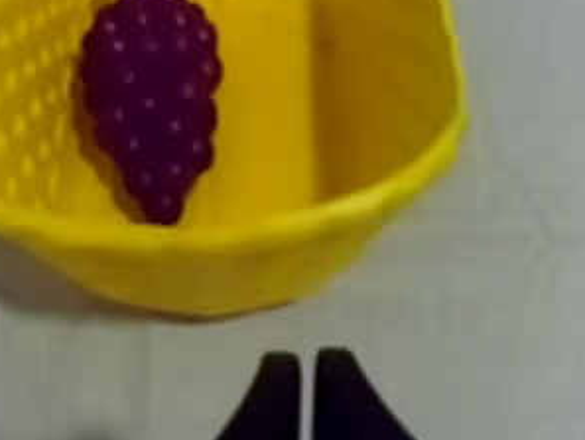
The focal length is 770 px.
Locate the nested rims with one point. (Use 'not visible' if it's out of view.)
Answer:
not visible
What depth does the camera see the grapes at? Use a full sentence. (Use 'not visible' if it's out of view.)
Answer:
The distance between the lens and the grapes is 33.6 cm.
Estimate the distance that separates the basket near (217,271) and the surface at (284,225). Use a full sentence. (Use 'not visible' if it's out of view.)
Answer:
A straight line from the basket near (217,271) to the surface at (284,225) would be 3.5 cm long.
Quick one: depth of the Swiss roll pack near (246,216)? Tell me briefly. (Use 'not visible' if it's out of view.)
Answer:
not visible
